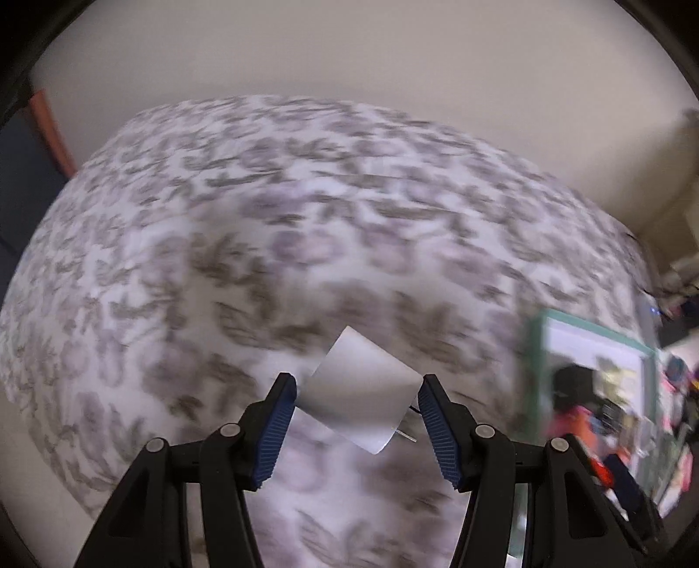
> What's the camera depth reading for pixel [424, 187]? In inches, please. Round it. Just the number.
11
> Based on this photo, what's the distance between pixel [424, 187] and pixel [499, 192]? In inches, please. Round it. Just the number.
5
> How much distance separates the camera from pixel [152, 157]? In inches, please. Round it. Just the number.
11
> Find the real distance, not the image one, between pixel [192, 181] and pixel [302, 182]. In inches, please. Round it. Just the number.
6
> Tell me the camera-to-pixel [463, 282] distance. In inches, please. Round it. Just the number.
9
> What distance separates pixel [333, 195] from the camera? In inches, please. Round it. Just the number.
10
